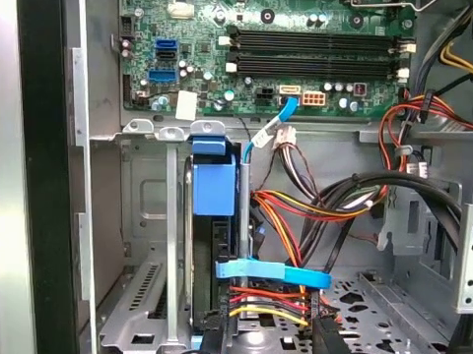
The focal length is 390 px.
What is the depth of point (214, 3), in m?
0.320
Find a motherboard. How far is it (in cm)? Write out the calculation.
Location: (234, 31)
Edges: (120, 33), (411, 33)
Span in pixels = 411 - 120 = 291 px
Actual span ≈ 24.2 cm
Distance = focal length · actual span / span in pixels = 390 · 24.2 / 291 = 32.4 cm
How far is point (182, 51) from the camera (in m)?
0.322
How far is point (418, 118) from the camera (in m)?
0.324
